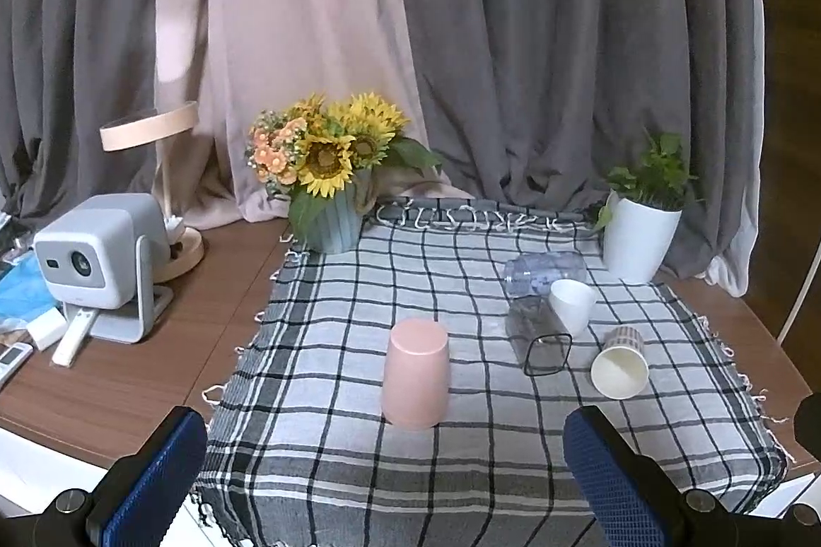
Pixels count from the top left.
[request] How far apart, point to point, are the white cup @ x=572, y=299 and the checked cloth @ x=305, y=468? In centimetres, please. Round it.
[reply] Estimated: 40 centimetres.
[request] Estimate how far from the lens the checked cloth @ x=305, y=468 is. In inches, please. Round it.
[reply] Depth: 16 inches.
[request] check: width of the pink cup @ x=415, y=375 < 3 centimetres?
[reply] No.
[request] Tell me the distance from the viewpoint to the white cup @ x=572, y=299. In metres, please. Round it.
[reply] It's 0.55 metres away.
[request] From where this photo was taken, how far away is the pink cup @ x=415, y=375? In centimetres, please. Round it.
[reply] Around 42 centimetres.
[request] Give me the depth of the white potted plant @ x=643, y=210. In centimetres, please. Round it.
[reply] Approximately 62 centimetres.
